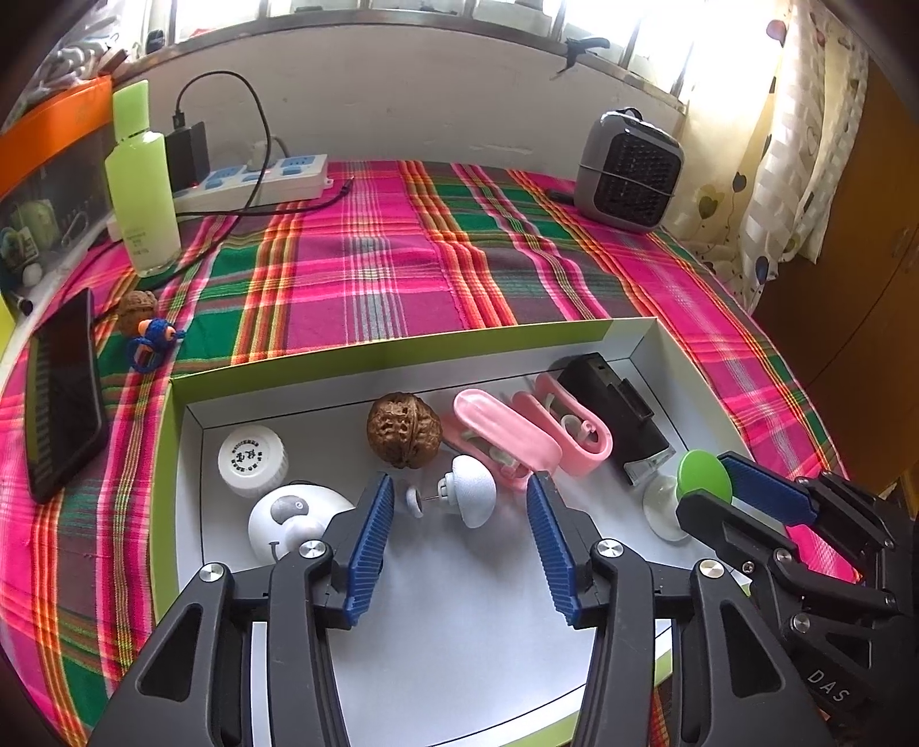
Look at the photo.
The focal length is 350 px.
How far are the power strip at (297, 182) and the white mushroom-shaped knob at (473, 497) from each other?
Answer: 30.3 cm
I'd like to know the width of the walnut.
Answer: 2.8 cm
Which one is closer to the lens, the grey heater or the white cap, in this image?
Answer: the white cap
